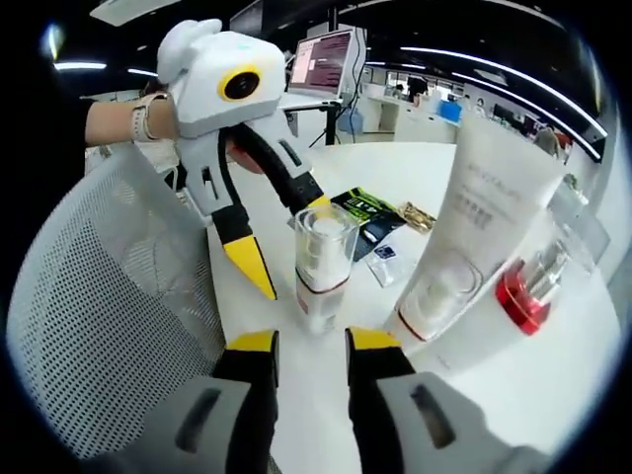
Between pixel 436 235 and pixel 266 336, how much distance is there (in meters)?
0.110

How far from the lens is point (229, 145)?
155mm

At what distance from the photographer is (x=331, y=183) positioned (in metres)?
0.382

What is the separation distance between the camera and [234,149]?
0.161 metres

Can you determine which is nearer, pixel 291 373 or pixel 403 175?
pixel 291 373

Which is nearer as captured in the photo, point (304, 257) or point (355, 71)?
point (304, 257)

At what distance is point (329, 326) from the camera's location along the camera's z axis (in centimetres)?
16.9

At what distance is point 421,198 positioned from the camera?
35.6 centimetres

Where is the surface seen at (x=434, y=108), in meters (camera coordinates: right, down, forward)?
(1.581, -1.700, 2.020)

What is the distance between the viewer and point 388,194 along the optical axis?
36.1 centimetres

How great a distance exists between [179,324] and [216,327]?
4.1 centimetres

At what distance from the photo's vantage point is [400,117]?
7.962 ft

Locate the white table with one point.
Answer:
[494,385]

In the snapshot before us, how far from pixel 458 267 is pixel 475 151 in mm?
58

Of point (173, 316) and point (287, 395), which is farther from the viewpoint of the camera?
point (173, 316)

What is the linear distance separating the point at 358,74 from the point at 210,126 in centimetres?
54.4

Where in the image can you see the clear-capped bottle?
(320,262)

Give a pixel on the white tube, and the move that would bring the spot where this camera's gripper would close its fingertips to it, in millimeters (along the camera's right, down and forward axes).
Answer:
[464, 232], offset (67, -58, -40)

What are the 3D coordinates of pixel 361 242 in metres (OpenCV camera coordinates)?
(0.061, 0.007, 0.261)

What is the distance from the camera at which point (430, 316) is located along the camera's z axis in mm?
85
